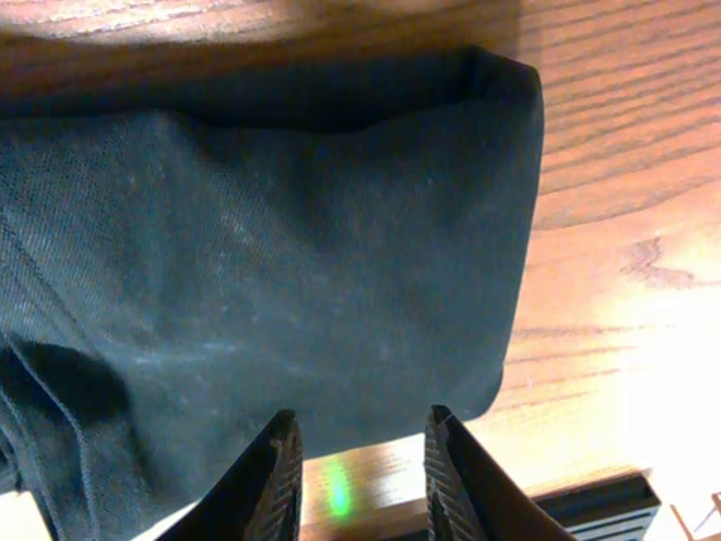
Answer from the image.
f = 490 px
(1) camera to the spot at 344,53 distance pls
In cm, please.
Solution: Roughly 12.9cm from the viewpoint.
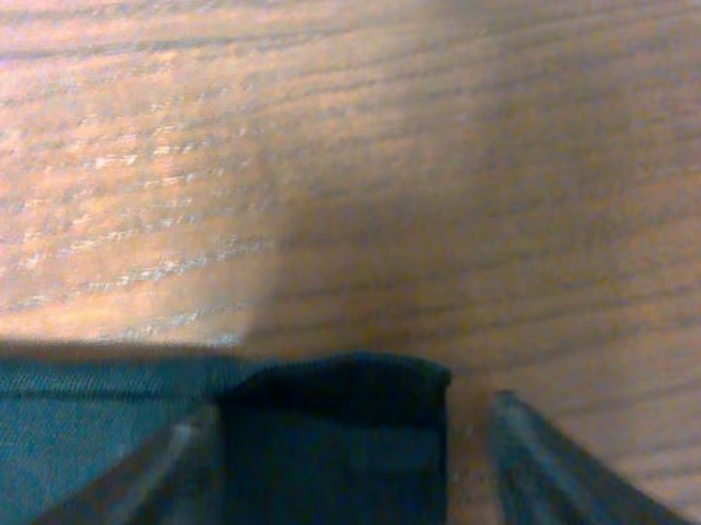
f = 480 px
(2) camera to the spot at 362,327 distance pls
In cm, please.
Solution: Roughly 10.2cm from the viewpoint.
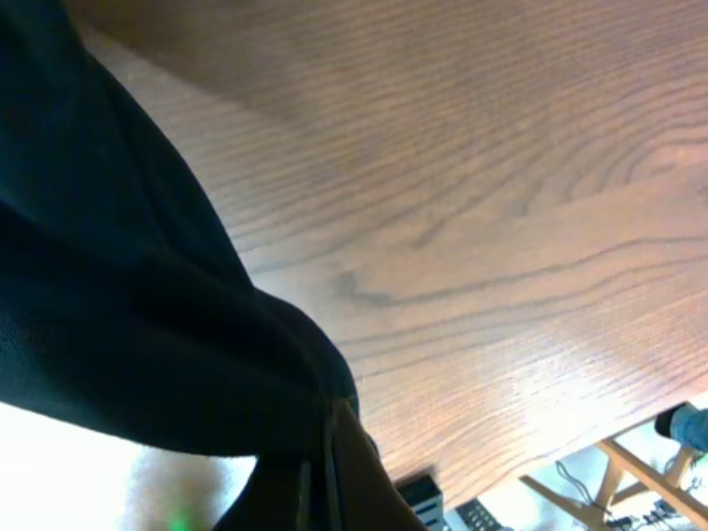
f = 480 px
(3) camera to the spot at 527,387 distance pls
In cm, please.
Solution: Roughly 39.8cm from the viewpoint.
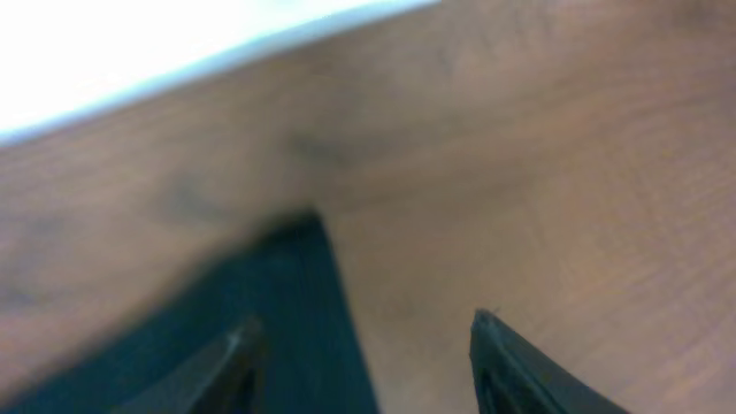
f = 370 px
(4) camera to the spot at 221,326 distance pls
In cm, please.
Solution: Roughly 18.8cm from the viewpoint.
